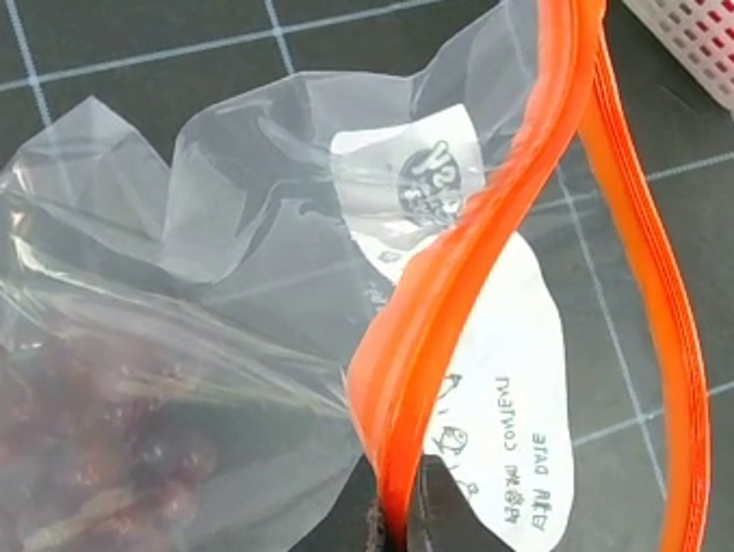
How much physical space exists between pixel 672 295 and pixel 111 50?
274 millimetres

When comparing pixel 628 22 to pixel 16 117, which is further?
pixel 628 22

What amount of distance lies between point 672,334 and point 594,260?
0.211 meters

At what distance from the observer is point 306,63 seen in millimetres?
390

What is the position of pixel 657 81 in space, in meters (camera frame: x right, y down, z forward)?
(0.145, -0.097, 0.425)

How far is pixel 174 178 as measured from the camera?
14.49 inches

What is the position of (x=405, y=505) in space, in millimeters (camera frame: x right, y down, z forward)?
(5, 30, 110)

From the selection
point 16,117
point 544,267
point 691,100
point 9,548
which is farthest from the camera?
point 691,100

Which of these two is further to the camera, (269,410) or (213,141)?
(213,141)

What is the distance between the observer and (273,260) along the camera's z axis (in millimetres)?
360

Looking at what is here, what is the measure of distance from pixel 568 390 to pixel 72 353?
0.703 feet

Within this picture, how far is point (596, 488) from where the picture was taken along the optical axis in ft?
1.231

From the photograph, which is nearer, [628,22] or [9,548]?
[9,548]

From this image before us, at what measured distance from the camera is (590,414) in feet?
1.253

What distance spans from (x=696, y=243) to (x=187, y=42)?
254 mm

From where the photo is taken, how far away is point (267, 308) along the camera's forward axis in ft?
1.159

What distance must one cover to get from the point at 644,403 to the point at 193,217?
220mm

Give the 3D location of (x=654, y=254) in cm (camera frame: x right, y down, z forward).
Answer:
(6.3, -0.5, 18.5)

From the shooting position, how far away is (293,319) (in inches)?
13.86

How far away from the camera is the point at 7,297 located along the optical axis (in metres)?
0.345

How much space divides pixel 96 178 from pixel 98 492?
128mm

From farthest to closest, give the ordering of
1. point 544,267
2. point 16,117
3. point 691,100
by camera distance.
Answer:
point 691,100, point 544,267, point 16,117

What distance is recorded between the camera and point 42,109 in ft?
1.192
